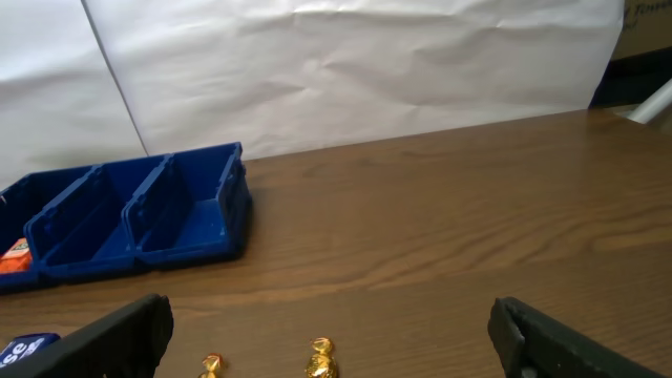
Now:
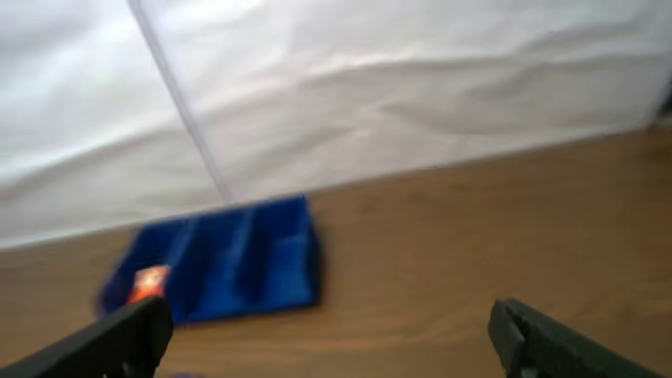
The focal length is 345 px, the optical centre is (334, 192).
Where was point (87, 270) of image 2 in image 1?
out of view
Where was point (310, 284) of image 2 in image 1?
[228, 227]
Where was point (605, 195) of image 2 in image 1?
[555, 157]
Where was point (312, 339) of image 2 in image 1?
[225, 293]
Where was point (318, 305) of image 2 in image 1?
[240, 258]
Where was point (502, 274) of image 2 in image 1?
[452, 223]
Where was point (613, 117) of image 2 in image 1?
[558, 94]
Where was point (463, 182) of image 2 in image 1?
[413, 150]
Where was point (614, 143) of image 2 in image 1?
[561, 120]
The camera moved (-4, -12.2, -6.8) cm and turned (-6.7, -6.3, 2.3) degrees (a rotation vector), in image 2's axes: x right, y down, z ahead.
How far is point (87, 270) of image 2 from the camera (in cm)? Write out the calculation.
In image 1: out of view, so can't triangulate
Depth by eye ~ 65.2 cm
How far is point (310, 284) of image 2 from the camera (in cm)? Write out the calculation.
In image 1: (228, 227)
Lens distortion: small
With the camera's turn undone = (228, 227) rotated by (6.7, 6.3, -2.3) degrees = (269, 189)
Shift in y = 189 - 284 = -95 px
Pixels from centre = 189 - 192 = -3 px
Depth = (focal length * move down - pixels from centre * move ahead) / shift = (345 * (-12.2) - (-3) * (-6.8)) / (-95) = (-4209 - 20.4) / (-95) = -4229.4 / (-95) = 44.5 cm
